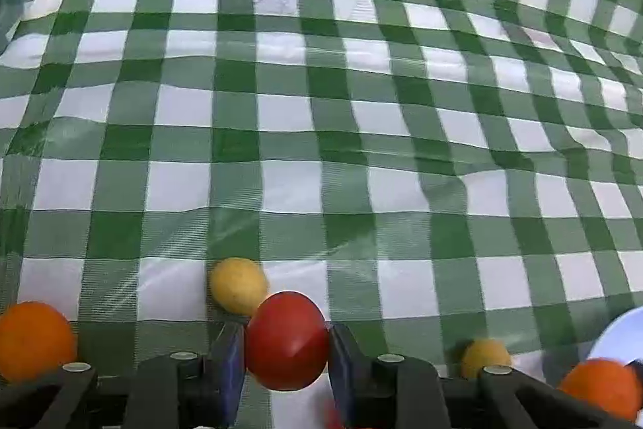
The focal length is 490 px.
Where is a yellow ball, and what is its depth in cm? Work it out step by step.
Location: (238, 283)
Endpoints: (220, 306), (256, 262)
Apparent size = √((256 - 220)² + (306 - 262)²) = 57 px
Actual size ≈ 2.5 cm
Distance from the camera = focal length · actual size / apparent size = 490 · 2.5 / 57 = 21.5 cm
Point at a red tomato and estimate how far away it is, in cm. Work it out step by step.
Location: (286, 343)
Endpoints: (287, 291), (287, 390)
Apparent size = 390 - 291 = 99 px
Actual size ≈ 3.0 cm
Distance from the camera = focal length · actual size / apparent size = 490 · 3.0 / 99 = 14.8 cm
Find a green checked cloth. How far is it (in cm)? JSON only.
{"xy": [473, 54], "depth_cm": 35.1}
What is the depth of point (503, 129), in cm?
32.4
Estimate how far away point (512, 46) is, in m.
0.369
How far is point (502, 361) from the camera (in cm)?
22.0
